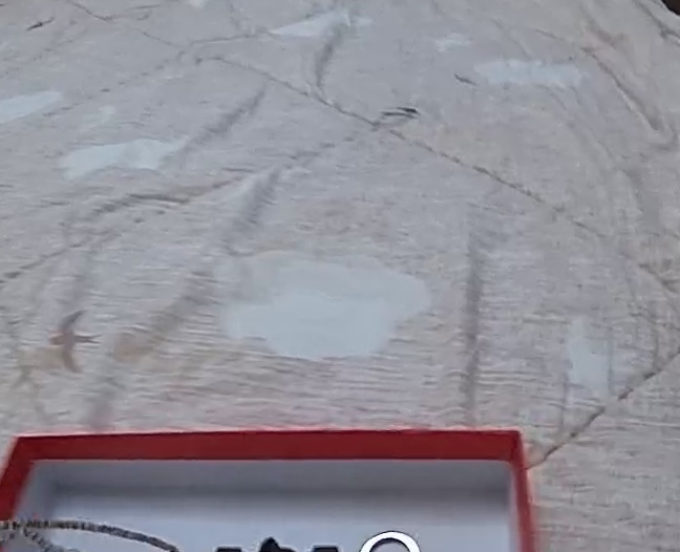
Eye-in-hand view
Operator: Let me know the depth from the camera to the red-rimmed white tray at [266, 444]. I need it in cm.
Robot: 22.5 centimeters
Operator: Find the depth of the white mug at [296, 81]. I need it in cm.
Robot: white mug not found
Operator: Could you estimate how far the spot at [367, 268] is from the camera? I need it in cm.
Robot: 34.1 centimeters
